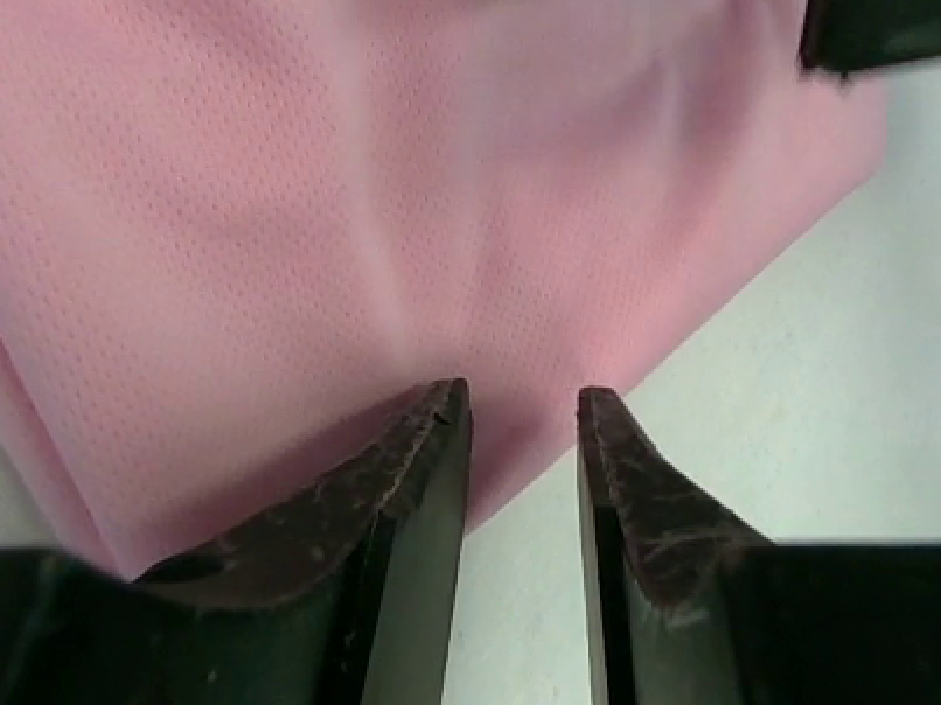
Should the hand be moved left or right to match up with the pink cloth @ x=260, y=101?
Left.
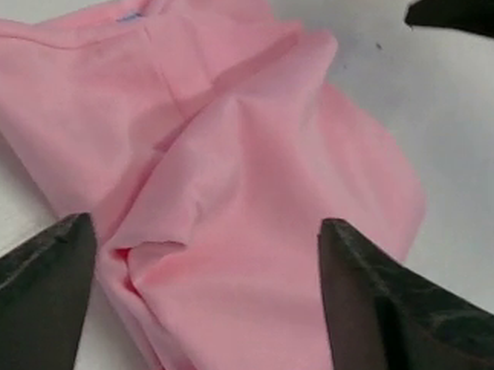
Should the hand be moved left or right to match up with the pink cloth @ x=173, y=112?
Left.
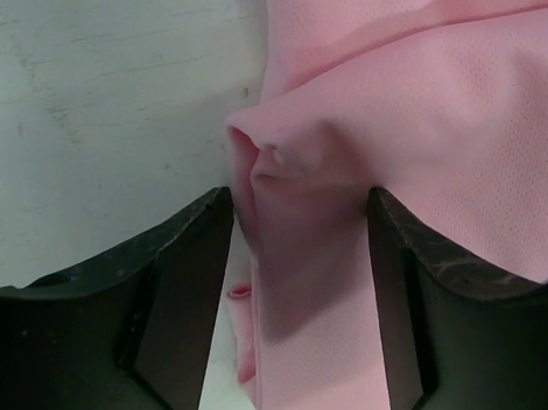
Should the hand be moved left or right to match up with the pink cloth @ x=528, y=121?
Right.
